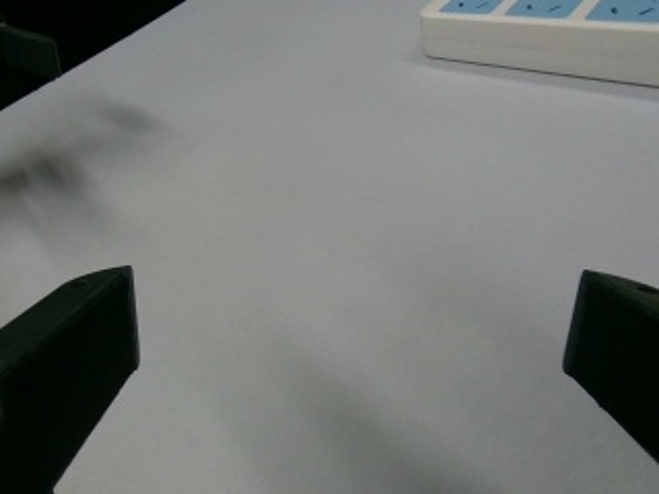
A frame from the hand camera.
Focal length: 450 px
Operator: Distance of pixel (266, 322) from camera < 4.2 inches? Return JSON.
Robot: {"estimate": false}
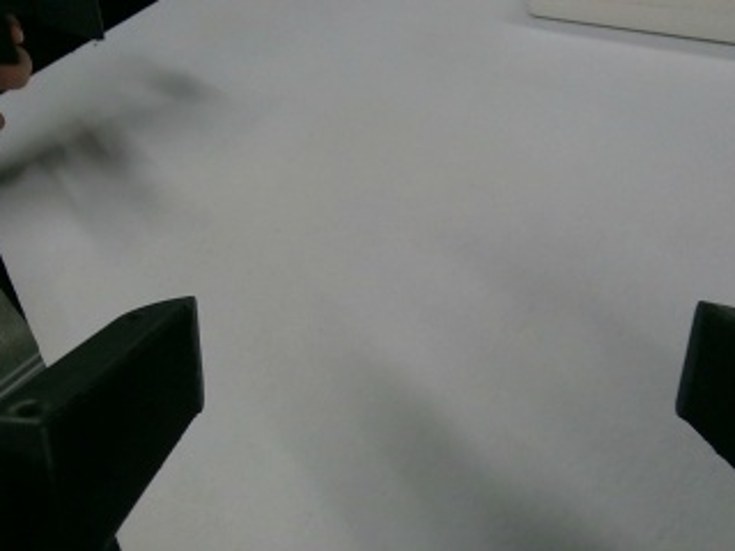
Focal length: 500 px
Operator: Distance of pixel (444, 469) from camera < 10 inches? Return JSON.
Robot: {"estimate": true}
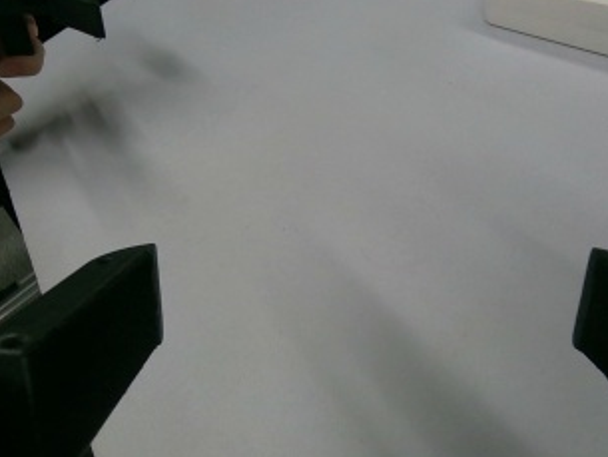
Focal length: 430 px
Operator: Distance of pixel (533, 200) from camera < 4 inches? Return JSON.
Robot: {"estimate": false}
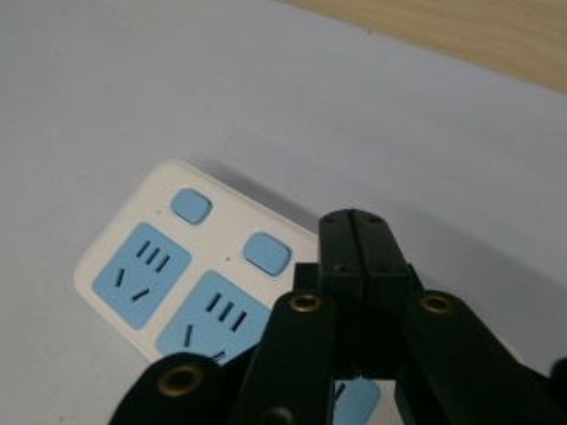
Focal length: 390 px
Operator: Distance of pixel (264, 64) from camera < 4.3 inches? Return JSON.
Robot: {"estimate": false}
